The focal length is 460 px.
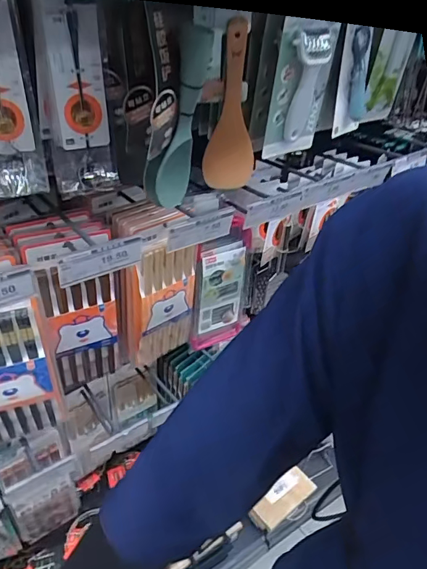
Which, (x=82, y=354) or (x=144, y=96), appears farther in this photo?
(x=82, y=354)

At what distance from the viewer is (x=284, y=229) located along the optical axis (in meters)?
0.835

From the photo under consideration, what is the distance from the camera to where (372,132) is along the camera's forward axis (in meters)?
1.070

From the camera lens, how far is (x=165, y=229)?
2.240ft

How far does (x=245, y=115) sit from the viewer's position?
659 millimetres

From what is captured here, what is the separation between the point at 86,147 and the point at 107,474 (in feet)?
2.804

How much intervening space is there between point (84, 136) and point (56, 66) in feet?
0.294

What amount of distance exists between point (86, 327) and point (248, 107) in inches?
16.24

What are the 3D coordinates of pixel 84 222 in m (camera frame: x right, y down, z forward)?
(-0.189, -0.091, 0.670)

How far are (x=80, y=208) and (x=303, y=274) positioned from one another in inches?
18.59

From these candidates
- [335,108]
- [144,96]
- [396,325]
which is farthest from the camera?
[335,108]

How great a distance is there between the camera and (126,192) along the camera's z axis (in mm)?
776

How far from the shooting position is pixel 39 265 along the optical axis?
2.037 feet

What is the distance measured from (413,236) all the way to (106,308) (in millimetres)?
529

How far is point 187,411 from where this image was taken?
35.4 centimetres

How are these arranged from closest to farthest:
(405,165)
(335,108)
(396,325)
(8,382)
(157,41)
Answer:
1. (396,325)
2. (157,41)
3. (8,382)
4. (335,108)
5. (405,165)

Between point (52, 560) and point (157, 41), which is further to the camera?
point (52, 560)

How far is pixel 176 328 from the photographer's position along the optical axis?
0.852 metres

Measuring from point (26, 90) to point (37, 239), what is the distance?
7.59 inches

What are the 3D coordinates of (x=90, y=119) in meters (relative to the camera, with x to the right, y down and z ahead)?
(-0.149, -0.200, 0.553)

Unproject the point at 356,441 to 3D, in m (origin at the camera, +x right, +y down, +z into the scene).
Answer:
(0.100, 0.110, 0.320)

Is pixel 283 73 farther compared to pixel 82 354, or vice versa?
pixel 82 354

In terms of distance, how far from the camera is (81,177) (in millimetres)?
576
